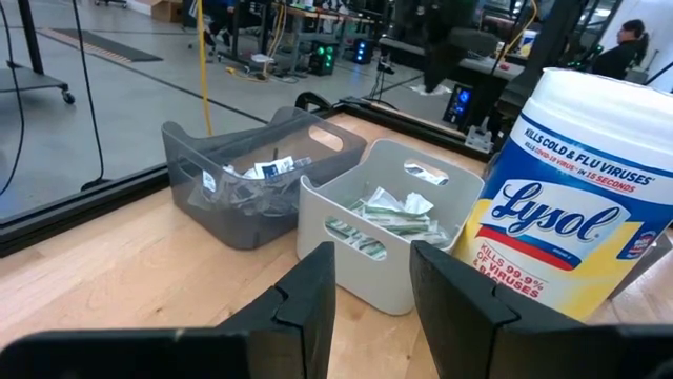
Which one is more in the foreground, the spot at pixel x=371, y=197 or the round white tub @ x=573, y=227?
The round white tub @ x=573, y=227, I think.
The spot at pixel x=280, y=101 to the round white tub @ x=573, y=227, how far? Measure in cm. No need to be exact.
~306 centimetres
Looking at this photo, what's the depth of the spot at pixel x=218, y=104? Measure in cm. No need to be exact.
Around 266 centimetres.
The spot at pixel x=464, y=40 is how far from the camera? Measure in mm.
The depth is 408 millimetres.
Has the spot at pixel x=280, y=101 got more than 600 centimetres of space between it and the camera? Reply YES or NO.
NO
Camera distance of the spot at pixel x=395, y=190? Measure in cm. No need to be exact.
The depth is 43 centimetres.
